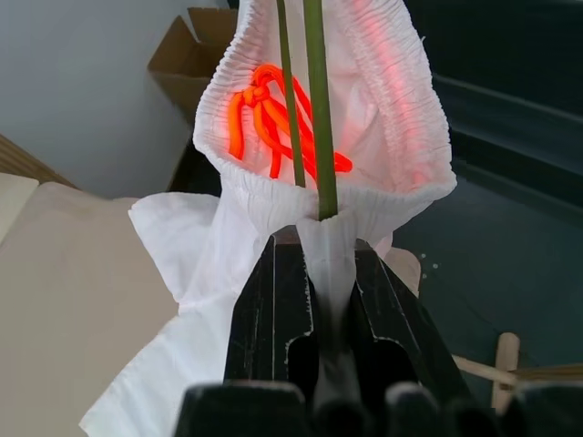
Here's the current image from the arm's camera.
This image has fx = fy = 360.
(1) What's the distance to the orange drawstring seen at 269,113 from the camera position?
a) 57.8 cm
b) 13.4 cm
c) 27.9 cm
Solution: b
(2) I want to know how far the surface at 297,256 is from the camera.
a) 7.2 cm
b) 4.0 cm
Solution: a
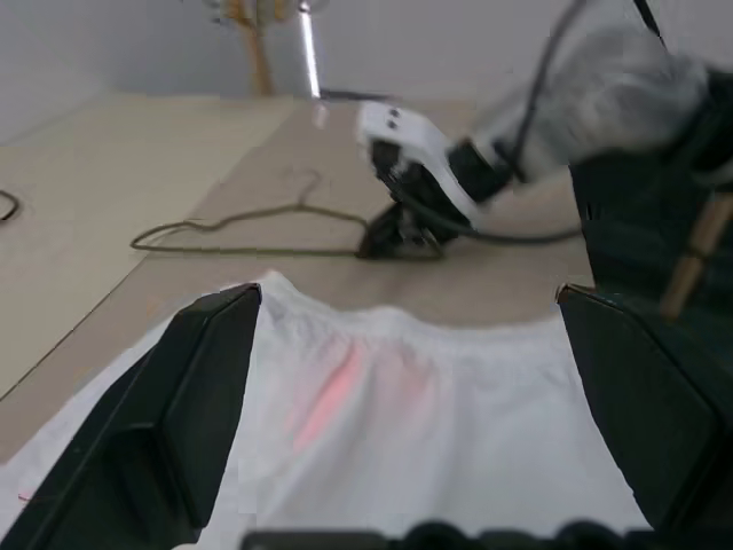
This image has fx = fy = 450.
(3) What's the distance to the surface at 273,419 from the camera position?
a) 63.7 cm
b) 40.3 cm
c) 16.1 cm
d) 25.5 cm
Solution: d
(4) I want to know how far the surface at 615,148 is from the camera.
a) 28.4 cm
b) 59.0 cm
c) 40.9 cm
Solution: a
